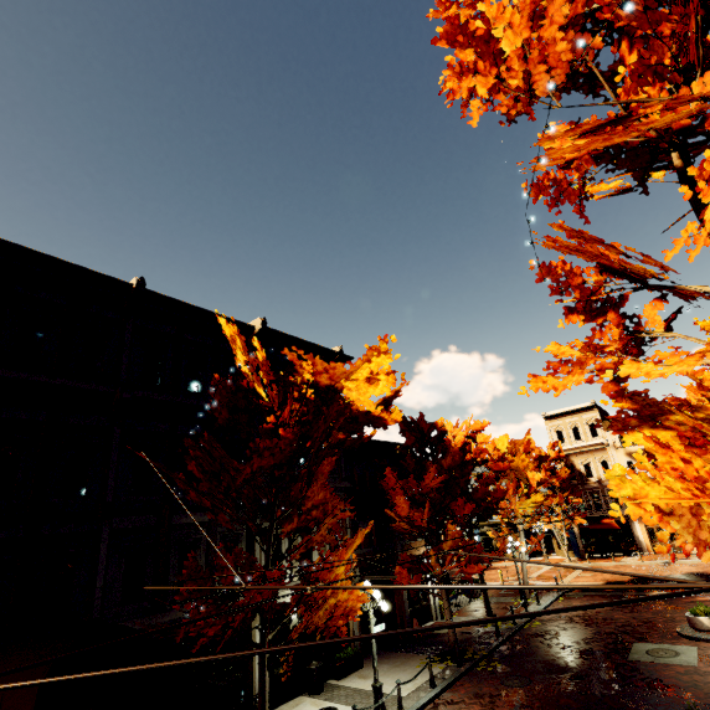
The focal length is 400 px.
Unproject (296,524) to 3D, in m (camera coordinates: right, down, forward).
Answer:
(-1.77, 5.18, 11.95)

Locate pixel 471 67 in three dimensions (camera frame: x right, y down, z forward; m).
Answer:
(1.70, -4.16, 5.89)

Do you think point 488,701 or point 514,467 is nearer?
point 488,701

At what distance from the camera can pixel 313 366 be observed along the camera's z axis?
404 inches

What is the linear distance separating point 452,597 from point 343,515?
631 inches

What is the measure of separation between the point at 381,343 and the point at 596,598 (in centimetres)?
2332

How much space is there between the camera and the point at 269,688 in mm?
13316

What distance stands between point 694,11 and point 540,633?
21.7 meters

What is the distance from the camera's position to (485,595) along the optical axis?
797 inches

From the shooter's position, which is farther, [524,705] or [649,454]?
[524,705]

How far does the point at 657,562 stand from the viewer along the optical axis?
97.7 ft

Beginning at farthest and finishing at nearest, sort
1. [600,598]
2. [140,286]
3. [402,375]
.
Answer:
[600,598], [140,286], [402,375]

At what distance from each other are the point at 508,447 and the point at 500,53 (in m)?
23.9

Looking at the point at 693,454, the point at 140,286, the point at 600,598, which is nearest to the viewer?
the point at 693,454

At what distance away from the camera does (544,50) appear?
17.5 ft

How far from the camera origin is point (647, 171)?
660cm

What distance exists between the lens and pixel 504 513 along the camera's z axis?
2414 centimetres

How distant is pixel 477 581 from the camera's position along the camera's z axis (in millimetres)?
25251

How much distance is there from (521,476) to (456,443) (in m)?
9.97

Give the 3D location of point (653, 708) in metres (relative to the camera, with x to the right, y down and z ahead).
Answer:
(8.28, 9.81, 10.28)

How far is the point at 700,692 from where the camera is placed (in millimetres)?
10749

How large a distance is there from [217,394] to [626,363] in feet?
34.0
